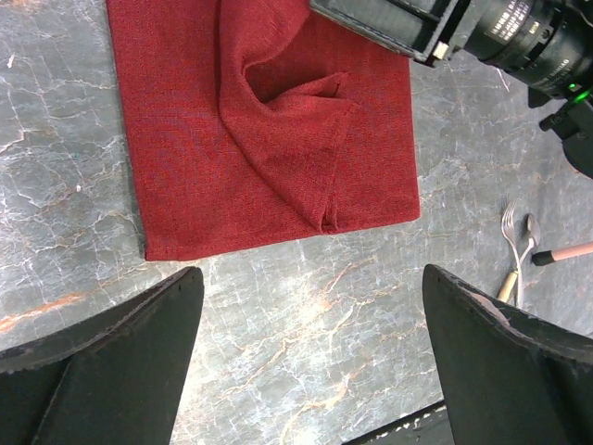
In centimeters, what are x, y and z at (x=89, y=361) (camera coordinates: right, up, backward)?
(-3.8, -2.6, -7.6)

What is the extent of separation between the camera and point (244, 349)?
306mm

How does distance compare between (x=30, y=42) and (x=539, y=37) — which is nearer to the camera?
(x=30, y=42)

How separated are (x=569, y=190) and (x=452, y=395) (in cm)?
62.3

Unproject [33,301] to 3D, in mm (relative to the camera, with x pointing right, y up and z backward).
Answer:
(-147, -45, -230)

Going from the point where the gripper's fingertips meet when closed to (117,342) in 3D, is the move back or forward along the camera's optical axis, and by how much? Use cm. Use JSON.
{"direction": "back", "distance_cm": 6.3}

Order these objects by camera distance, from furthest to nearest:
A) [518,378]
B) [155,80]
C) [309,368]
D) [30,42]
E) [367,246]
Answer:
1. [367,246]
2. [309,368]
3. [155,80]
4. [30,42]
5. [518,378]

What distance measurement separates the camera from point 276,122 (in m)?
0.30

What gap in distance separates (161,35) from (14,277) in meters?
0.17

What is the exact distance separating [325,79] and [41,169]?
0.21 meters

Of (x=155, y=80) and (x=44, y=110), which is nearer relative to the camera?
(x=44, y=110)

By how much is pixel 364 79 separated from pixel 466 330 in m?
0.29

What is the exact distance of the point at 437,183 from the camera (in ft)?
1.37

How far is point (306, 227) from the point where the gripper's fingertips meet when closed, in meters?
0.18

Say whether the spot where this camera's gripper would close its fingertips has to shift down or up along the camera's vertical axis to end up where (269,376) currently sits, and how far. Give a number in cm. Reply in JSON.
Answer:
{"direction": "down", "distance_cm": 10.4}

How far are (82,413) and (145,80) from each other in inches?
8.76

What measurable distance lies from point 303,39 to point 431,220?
0.22 m

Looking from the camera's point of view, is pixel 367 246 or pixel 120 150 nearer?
pixel 120 150

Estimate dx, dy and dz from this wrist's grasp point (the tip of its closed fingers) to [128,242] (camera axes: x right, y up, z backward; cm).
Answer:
(-11.0, 0.7, -10.6)

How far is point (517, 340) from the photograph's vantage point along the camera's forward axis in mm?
77

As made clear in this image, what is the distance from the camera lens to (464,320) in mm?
104

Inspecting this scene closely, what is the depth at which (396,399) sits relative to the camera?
407 millimetres

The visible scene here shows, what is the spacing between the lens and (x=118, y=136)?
0.813 feet

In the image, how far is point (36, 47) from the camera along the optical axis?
0.22 metres

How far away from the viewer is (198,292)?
5.71 inches

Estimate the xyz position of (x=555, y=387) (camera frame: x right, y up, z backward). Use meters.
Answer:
(0.043, -0.027, -0.064)

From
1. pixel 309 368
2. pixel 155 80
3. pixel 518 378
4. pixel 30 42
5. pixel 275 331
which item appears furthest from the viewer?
pixel 309 368
